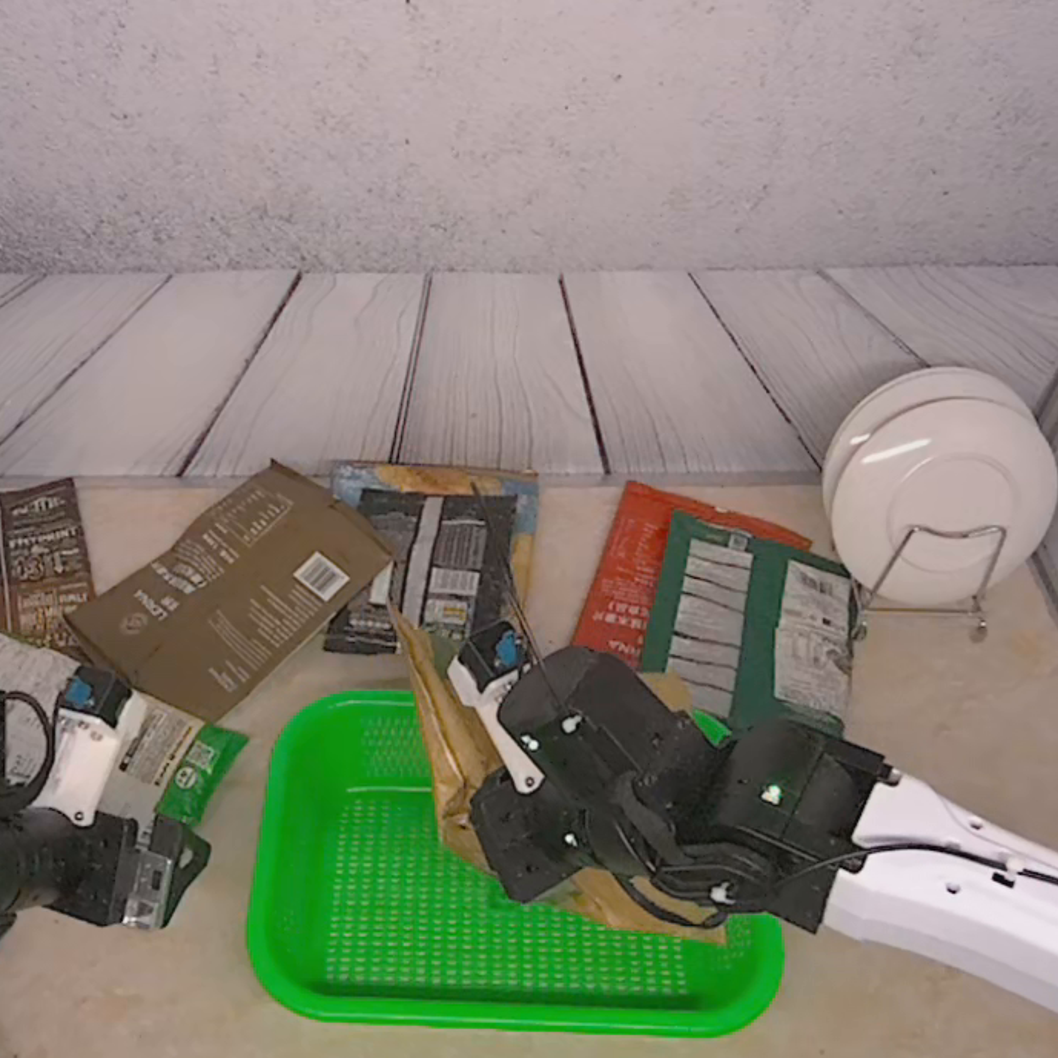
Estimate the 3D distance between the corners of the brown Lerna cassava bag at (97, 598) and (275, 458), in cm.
23.0
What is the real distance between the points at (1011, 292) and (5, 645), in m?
0.992
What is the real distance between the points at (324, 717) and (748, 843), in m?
0.479
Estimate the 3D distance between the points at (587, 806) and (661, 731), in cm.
5.1
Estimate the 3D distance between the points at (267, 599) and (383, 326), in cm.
28.6
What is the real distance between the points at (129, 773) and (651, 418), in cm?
63.2
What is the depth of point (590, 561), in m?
1.163
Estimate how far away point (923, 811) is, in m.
0.494
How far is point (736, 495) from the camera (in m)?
1.237
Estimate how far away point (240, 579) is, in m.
1.123
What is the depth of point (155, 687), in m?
1.040
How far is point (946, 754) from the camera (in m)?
1.031
